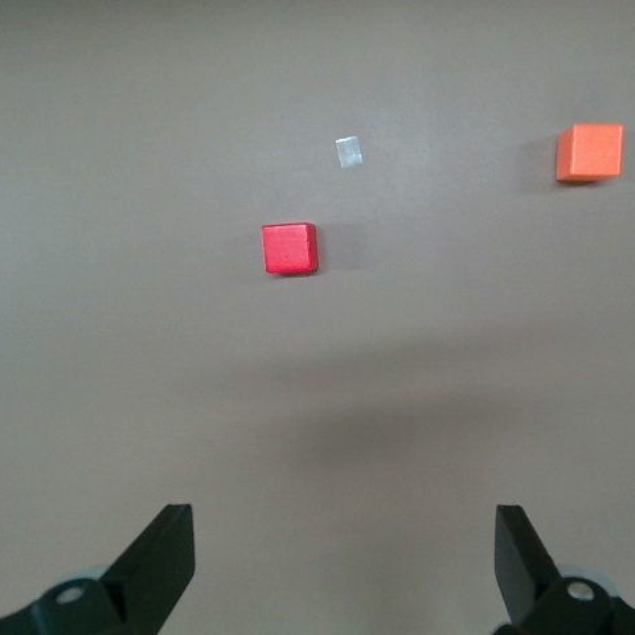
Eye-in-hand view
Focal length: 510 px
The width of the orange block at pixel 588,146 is 2.4 inches.
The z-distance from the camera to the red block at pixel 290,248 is 20.7 inches.
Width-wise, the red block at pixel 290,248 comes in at 2.2 inches.
